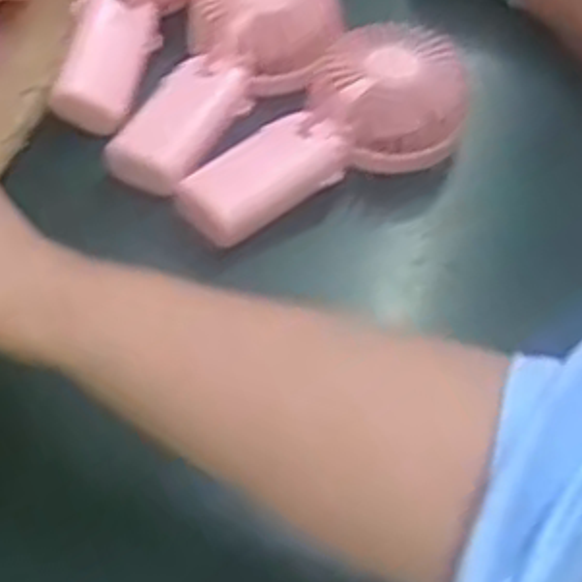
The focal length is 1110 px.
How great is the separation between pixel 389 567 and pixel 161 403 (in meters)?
0.098

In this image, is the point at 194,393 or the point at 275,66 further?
the point at 275,66

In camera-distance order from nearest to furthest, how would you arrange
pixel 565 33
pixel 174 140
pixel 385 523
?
pixel 385 523 < pixel 174 140 < pixel 565 33

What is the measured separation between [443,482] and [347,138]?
0.907ft

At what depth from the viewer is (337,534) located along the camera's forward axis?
39.8cm

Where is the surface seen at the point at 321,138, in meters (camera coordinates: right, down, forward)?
(0.016, -0.083, 0.610)

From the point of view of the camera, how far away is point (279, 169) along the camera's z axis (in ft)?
1.923

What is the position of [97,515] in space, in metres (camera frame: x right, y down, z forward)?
(-0.097, 0.113, 0.554)

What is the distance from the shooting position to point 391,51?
62.9 cm

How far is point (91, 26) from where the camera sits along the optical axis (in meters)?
0.628

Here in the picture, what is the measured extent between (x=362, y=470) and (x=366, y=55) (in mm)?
306

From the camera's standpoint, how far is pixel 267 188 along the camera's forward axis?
1.910 feet

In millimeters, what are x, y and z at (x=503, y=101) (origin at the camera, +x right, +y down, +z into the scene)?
(138, -124, 752)

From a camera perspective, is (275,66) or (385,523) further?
(275,66)

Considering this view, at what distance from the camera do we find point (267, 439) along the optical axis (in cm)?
39.8

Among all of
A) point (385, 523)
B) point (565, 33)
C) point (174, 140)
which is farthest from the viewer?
point (565, 33)

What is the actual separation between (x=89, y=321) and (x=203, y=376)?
0.047 meters

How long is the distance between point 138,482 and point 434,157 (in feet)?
0.776

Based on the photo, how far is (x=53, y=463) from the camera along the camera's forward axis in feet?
1.807

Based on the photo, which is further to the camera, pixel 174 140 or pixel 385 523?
pixel 174 140

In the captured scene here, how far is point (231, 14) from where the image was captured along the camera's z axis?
0.644 meters

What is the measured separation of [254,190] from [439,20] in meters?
0.258

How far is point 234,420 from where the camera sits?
401 mm
